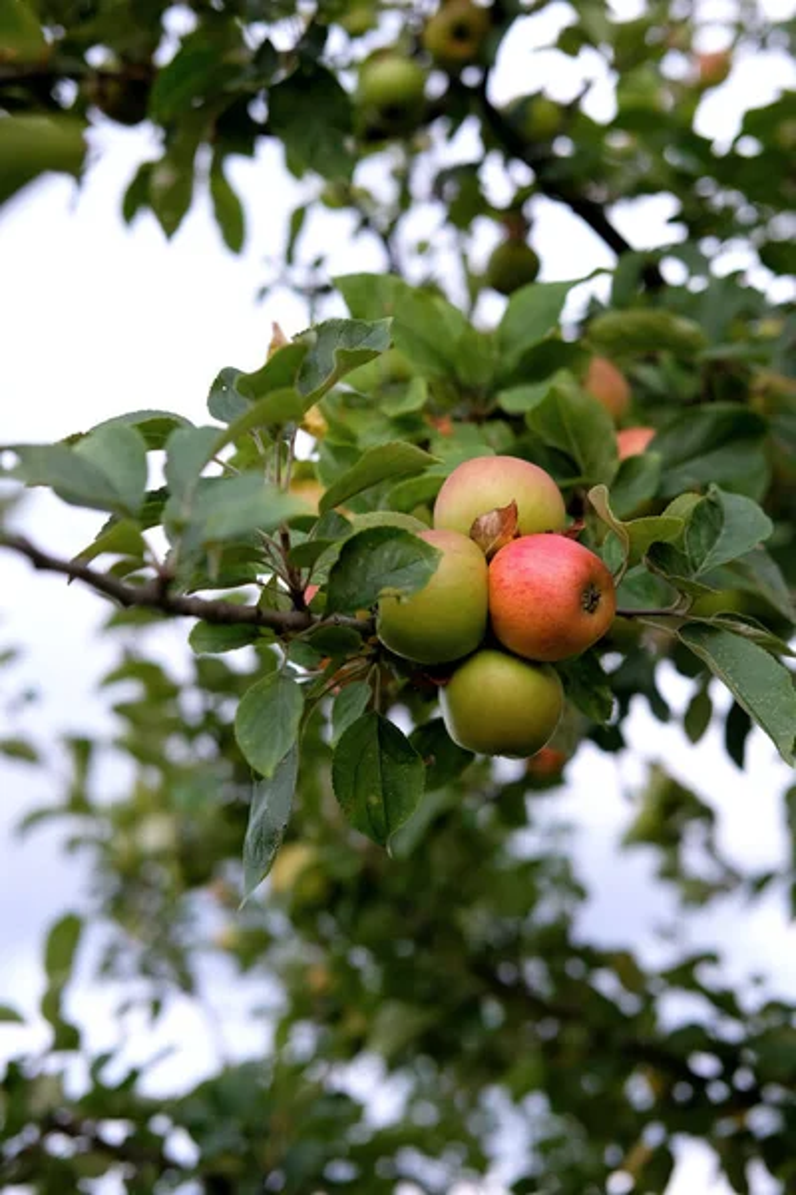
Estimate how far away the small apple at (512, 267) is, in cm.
184.8
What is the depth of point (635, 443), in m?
1.37
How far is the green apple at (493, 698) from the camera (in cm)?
82.1
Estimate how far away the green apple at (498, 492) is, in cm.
89.4
